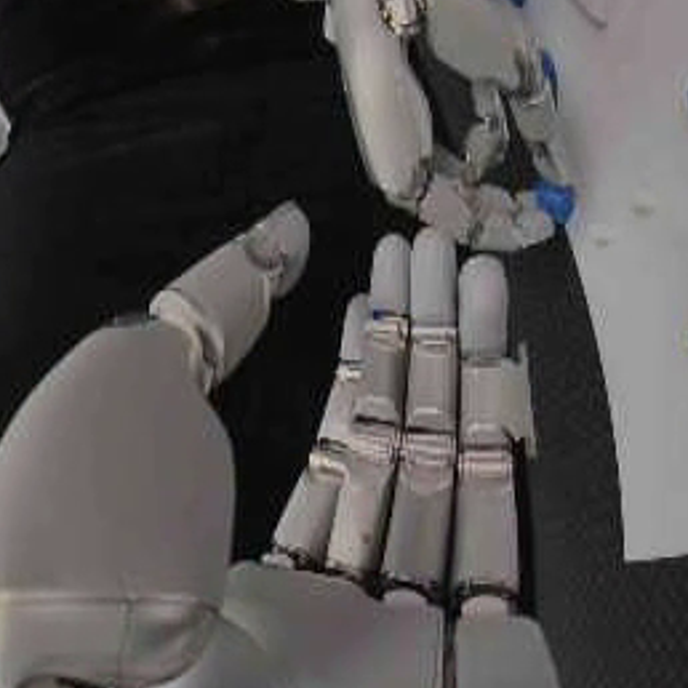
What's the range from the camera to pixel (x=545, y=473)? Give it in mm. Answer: 280 millimeters
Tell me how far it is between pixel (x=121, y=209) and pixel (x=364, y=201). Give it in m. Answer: 0.691 meters
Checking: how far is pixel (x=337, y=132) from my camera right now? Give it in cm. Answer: 99.3 centimeters
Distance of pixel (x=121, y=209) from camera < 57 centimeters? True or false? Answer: false
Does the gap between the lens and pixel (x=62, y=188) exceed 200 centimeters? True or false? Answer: false
